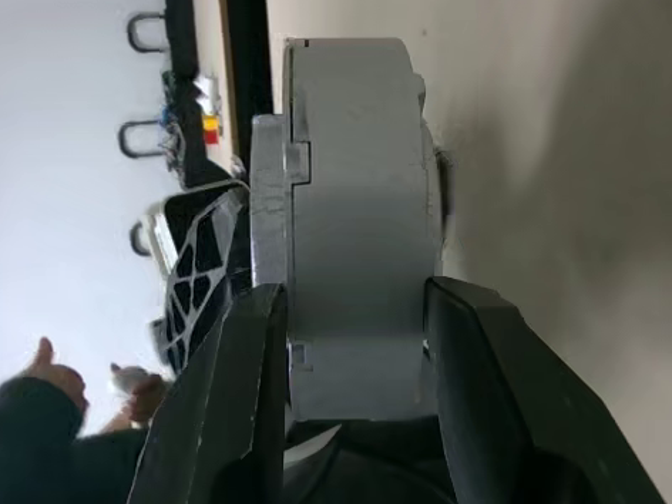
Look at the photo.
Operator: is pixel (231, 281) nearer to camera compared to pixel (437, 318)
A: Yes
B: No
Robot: B
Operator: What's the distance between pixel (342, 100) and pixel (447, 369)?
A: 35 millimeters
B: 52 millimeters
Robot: B
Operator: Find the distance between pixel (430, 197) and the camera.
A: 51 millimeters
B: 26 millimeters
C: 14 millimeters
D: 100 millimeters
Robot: D
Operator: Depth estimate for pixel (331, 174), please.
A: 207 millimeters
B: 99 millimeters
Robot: B
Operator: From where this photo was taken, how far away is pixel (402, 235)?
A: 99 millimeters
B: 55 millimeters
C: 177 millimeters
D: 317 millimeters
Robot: A
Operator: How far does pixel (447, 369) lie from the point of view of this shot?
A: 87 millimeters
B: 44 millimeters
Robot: A
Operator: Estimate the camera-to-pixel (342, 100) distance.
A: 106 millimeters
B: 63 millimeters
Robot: A
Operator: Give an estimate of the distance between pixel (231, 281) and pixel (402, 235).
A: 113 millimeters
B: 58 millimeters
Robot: B
